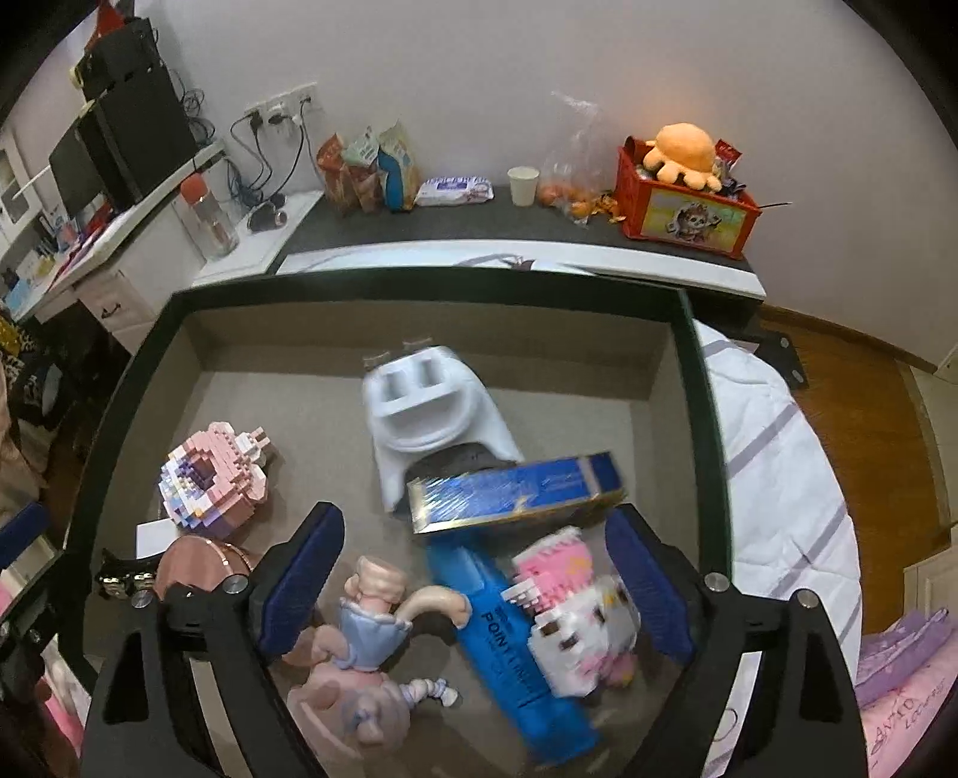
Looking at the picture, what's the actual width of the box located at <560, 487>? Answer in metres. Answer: Just about 0.019 m.
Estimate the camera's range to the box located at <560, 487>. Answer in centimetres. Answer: Approximately 12.9 cm.
